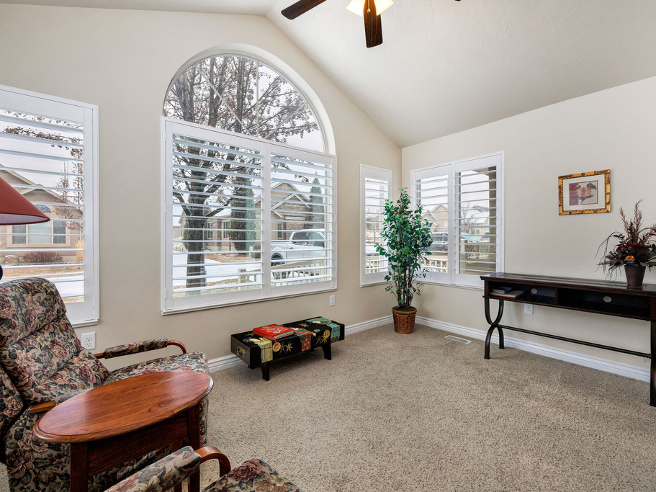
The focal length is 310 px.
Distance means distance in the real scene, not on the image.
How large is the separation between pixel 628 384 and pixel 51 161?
4.72 metres

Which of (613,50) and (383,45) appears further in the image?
(383,45)

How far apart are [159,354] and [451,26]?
3740 millimetres

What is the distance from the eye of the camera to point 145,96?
2572mm

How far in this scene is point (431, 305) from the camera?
4.20 meters

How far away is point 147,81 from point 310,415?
285 cm

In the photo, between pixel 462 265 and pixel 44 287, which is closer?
pixel 44 287

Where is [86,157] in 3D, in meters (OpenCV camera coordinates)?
(-1.74, -0.64, 2.34)

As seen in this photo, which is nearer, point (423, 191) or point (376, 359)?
point (376, 359)

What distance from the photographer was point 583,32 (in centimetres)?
234

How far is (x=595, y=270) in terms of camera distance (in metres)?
2.78

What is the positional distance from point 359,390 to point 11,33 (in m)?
3.44

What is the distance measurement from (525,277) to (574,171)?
112 cm

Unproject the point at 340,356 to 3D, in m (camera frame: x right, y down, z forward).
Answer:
(0.14, 1.14, 3.22)

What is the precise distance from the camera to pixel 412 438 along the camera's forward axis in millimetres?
1884

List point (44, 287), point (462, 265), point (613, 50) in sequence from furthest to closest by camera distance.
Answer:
point (462, 265) → point (613, 50) → point (44, 287)

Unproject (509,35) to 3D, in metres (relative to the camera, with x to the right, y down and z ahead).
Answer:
(1.52, -1.76, 2.55)

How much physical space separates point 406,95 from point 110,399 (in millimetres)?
3681

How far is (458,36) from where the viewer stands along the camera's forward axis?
2.71 m

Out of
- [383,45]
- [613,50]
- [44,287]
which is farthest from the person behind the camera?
[383,45]

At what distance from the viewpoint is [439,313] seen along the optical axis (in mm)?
4100

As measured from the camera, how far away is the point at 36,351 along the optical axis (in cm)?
155

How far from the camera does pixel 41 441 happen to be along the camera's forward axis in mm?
1126
